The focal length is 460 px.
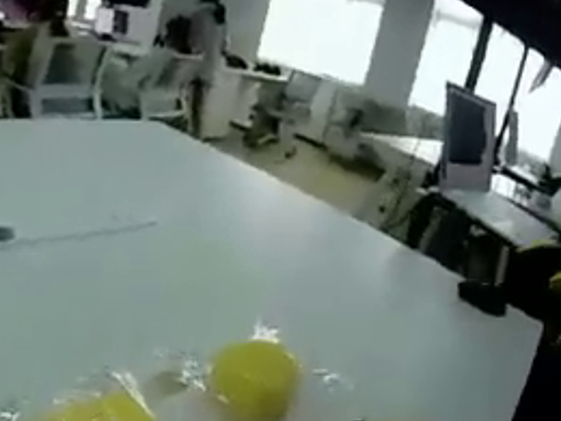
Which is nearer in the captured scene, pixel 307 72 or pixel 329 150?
pixel 307 72

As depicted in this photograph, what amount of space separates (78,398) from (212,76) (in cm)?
375.1

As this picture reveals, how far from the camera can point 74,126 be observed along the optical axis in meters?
1.062

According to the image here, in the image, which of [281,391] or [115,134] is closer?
[281,391]

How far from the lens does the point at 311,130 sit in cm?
562.9

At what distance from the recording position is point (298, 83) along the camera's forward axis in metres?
5.056

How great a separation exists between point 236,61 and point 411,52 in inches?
80.11

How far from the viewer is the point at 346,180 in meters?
4.687

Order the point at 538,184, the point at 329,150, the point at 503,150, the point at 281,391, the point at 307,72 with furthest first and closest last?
the point at 329,150 → the point at 307,72 → the point at 503,150 → the point at 538,184 → the point at 281,391

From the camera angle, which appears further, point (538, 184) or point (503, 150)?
point (503, 150)

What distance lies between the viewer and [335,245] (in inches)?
32.15

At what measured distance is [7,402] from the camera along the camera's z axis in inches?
11.53

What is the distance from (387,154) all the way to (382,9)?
350.7 cm

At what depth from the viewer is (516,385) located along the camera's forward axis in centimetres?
53.9

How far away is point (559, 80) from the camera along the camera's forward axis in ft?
12.817

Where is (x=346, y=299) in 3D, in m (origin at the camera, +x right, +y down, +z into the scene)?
(0.096, 0.125, 0.641)

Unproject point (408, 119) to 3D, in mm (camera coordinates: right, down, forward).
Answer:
(1453, -998, 4913)

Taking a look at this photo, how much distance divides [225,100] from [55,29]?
2.399 metres

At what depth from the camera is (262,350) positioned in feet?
1.346

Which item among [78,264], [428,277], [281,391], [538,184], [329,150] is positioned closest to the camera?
[281,391]

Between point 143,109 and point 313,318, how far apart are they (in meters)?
2.806

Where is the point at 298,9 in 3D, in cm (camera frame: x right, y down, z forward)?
(31.1, -265.3, 567.8)

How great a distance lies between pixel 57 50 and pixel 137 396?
7.902 ft
